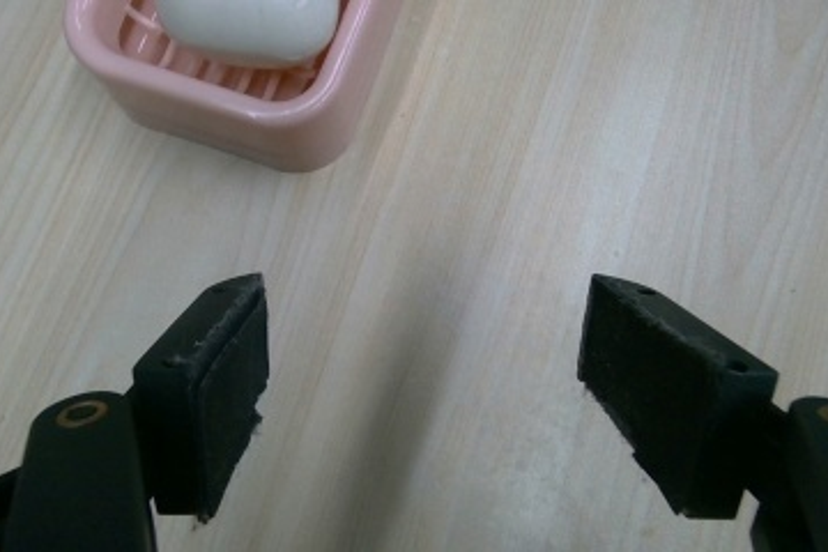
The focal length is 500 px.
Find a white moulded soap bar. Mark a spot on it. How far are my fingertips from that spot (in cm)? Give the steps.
Where the fingertips would meet: at (424, 309), depth ≈ 11.4 cm
White moulded soap bar: at (254, 33), depth ≈ 13.2 cm
Forward = object depth - fingertip depth = 13.2 - 11.4 = 1.8 cm
Right of the fingertips ≈ -4.3 cm
Down from the fingertips ≈ -7.2 cm
Distance = √(forward² + right² + down²) = √(1.8² + (-4.3)² + (-7.2)²) = 8.6 cm
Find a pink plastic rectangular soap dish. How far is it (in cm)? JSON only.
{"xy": [274, 116], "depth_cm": 13.7}
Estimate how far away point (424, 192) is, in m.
0.168
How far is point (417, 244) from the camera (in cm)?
16.5
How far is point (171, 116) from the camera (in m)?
0.153
